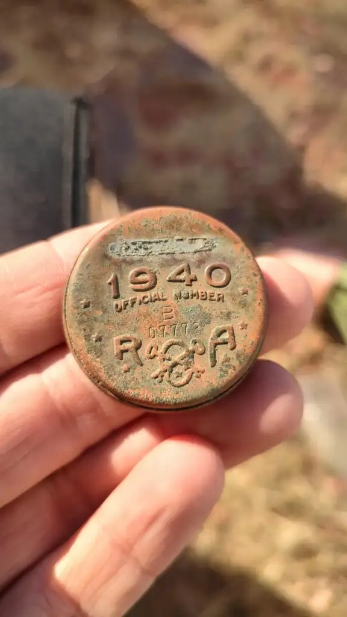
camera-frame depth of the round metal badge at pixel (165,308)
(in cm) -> 16 centimeters from the camera.
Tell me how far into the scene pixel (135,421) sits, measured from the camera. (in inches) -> About 6 inches.
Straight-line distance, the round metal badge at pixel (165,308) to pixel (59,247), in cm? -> Looks like 3 centimeters.
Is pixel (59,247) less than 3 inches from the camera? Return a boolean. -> false
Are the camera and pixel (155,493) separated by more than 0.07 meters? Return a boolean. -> true
